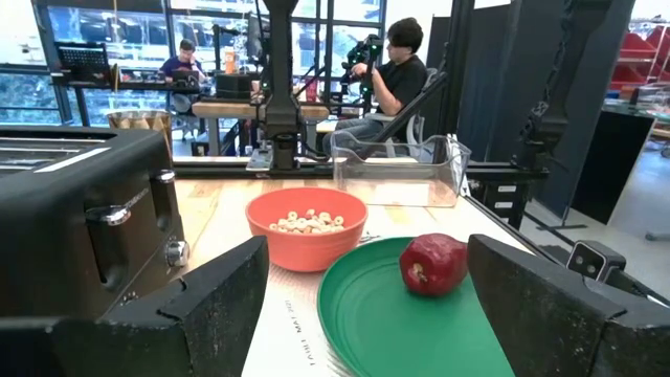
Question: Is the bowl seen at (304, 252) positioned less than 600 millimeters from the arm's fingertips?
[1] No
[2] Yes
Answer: [2]

